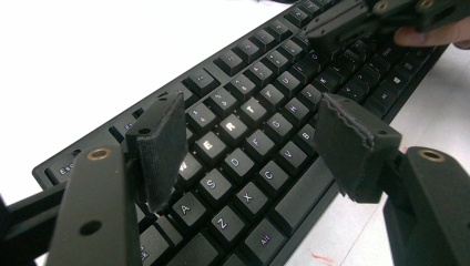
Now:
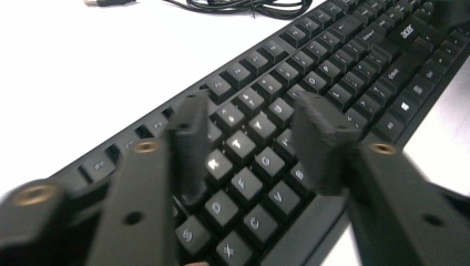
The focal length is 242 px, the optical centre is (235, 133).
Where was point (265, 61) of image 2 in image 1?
[256, 49]
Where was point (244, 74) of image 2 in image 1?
[236, 62]
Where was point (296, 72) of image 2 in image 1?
[285, 60]
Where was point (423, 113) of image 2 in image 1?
[403, 99]
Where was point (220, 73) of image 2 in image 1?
[213, 60]
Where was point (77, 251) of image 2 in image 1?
on the gripper
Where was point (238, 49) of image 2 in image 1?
[230, 38]
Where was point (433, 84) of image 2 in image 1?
[412, 73]
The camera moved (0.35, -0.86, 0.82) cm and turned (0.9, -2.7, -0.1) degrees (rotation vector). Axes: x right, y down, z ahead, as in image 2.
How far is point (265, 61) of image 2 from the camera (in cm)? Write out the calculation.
Same point in image 1: (256, 49)
Lens distortion: small
Without the rotation = (256, 49) rotated by (-0.9, 2.7, 0.1) degrees = (268, 53)
Disparity in y = 53 − 61 = -8 px, too small to triangulate
Depth by eye ≈ 17.4 cm
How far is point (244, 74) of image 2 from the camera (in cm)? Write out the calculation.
Same point in image 1: (236, 62)
Lens distortion: small
Without the rotation = (236, 62) rotated by (-0.9, 2.7, 0.1) degrees = (248, 66)
Disparity in y = 66 − 74 = -8 px, too small to triangulate
Depth by eye ≈ 16.6 cm
